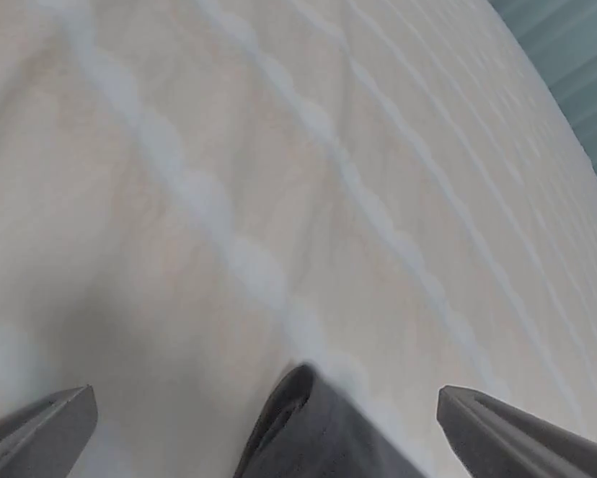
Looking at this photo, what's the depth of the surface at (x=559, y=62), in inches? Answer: 44.8 in
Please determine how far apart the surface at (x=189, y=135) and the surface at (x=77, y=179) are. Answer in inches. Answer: 1.8 in
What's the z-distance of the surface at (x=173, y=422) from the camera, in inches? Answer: 3.8 in
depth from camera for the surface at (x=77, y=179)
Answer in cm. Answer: 9.9 cm
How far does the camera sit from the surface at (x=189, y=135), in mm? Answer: 129 mm
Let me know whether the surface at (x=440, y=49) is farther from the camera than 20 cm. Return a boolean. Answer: True
